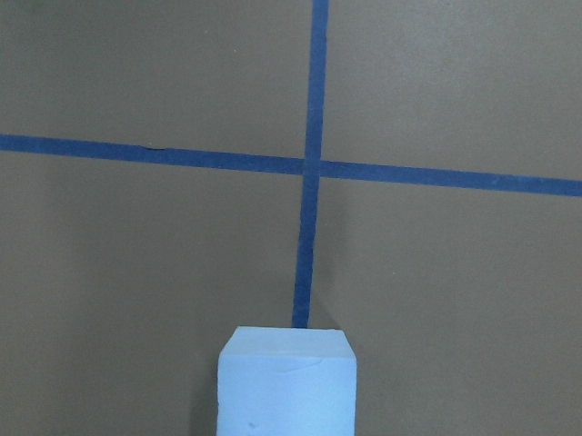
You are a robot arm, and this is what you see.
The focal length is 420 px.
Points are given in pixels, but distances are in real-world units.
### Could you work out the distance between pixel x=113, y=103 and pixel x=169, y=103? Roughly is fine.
3 cm.

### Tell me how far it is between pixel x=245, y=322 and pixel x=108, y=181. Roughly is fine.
12 cm.

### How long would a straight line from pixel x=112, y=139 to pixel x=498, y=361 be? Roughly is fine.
26 cm.

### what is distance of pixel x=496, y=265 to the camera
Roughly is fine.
25 cm.

